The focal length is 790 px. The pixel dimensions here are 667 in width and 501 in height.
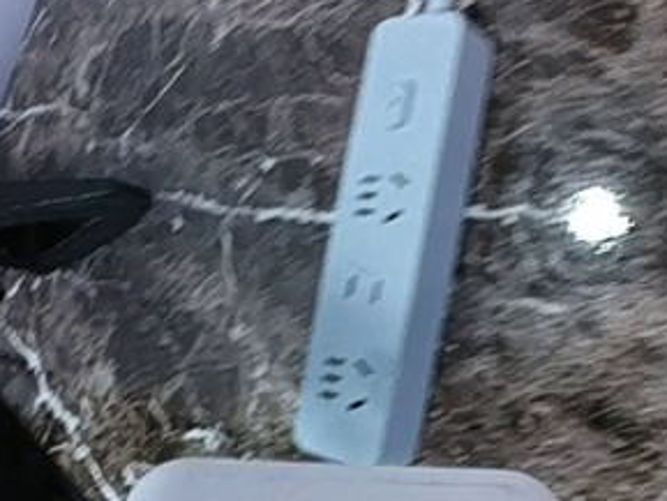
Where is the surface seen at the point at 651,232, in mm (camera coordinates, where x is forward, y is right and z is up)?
(249, 105, 8)

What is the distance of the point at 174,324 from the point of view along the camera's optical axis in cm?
40.9

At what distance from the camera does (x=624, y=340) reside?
0.25 meters

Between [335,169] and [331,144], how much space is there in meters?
0.01

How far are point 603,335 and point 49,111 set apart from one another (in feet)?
1.47

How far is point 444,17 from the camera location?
290 mm

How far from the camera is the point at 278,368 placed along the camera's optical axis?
0.35m

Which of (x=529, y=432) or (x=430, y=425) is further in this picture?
(x=430, y=425)

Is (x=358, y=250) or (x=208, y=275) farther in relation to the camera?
(x=208, y=275)

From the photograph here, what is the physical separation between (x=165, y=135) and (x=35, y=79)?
0.21m

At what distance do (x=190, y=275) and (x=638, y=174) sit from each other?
237mm

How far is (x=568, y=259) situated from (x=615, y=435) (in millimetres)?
63

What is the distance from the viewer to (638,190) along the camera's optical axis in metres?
0.26

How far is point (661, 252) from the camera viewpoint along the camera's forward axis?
245 mm

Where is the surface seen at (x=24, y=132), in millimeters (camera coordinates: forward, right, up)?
(587, -241, 97)

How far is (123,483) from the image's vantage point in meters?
0.42

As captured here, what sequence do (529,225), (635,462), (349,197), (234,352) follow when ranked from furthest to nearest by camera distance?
(234,352) > (349,197) > (529,225) > (635,462)

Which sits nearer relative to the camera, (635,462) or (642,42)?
(635,462)

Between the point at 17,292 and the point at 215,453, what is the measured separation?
258 mm

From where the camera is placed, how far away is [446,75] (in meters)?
0.28

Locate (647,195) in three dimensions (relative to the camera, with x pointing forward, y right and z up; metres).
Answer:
(0.252, 0.105, 0.021)

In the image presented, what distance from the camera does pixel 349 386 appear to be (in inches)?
11.32

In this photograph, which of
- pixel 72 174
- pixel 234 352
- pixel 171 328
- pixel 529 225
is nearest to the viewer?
pixel 529 225
